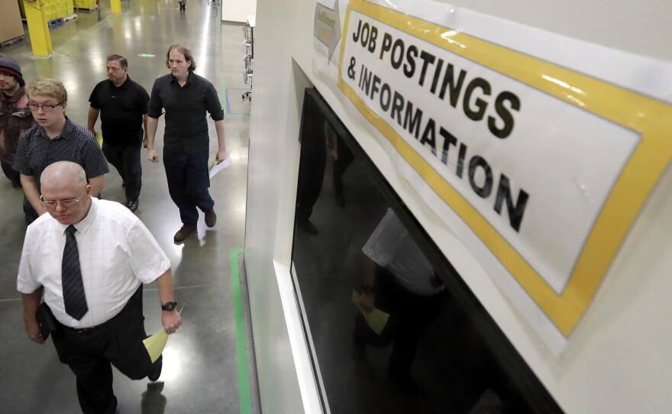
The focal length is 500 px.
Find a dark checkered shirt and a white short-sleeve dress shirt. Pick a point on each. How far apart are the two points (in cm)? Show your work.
Dark checkered shirt: pixel (59, 151), depth ≈ 267.2 cm
White short-sleeve dress shirt: pixel (99, 261), depth ≈ 208.0 cm
Gap across the image ≈ 72.0 cm
Depth gap = 267.2 - 208.0 = 59.2 cm
Straight-line distance = √(gap across the image² + depth gap²) = √(72.0² + 59.2²) = 93.2 cm
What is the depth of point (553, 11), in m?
0.80
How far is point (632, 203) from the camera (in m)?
0.70
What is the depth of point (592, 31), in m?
0.76
